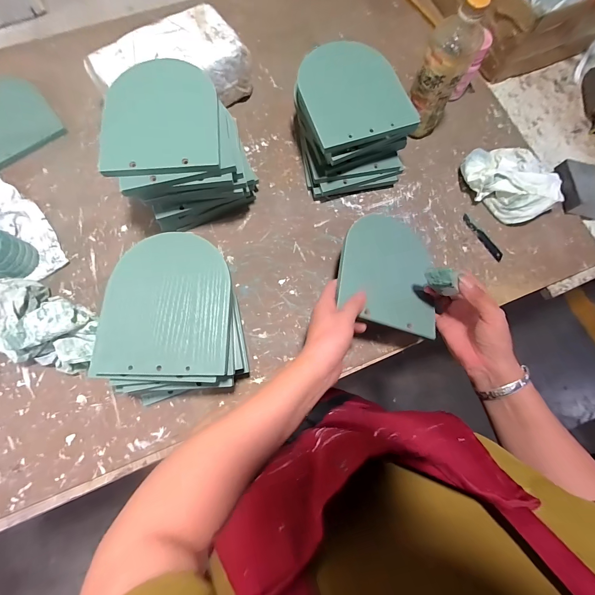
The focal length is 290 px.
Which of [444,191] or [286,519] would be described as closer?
[286,519]

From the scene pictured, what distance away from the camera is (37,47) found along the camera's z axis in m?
0.614

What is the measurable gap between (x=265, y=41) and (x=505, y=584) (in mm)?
854

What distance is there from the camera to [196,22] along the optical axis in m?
0.479

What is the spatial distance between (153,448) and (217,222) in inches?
14.48

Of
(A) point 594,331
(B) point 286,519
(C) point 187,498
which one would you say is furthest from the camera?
(A) point 594,331

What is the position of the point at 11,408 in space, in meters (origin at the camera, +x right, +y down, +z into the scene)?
(-0.424, 0.164, 0.434)

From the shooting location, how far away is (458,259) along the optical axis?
508mm

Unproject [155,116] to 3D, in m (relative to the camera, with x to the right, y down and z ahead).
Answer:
(-0.181, -0.231, 0.373)

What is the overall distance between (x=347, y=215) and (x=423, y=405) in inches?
41.56

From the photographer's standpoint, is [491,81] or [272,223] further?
[491,81]

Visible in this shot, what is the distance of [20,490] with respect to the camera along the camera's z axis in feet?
1.342

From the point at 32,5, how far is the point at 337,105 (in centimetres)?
69.4

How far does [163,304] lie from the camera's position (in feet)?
1.138

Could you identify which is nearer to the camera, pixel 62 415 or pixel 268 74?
pixel 62 415

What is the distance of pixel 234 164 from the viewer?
1.275ft

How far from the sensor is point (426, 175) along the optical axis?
54.8 cm

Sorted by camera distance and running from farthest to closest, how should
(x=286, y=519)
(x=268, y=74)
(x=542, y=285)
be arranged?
(x=268, y=74) > (x=542, y=285) > (x=286, y=519)

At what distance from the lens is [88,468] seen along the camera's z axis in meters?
0.417

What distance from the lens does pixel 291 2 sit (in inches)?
25.95

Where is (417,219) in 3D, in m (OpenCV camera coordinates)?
(0.215, -0.140, 0.526)

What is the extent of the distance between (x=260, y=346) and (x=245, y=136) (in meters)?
0.398

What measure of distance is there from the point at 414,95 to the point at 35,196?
681mm
